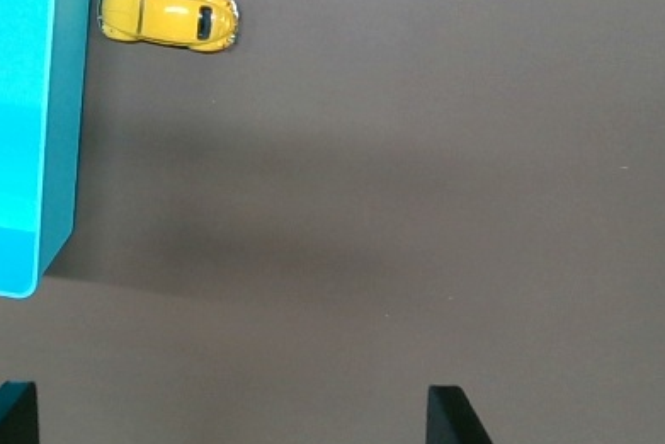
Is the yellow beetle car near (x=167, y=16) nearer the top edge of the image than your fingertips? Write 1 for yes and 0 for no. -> 1
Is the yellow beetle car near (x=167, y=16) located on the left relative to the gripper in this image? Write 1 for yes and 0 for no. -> 1
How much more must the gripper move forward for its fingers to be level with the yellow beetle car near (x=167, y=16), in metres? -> 0.353
